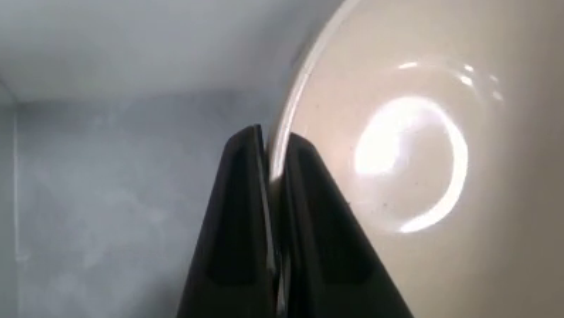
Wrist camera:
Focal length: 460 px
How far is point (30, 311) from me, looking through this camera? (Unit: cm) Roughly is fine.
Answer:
66 cm
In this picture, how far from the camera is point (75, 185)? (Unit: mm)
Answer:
722 mm
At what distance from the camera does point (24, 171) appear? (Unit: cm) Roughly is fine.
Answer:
70 cm
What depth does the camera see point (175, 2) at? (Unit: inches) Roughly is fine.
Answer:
19 in
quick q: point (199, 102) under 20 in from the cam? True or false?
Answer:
false
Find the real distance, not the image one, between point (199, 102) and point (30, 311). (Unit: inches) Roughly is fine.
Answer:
17 in
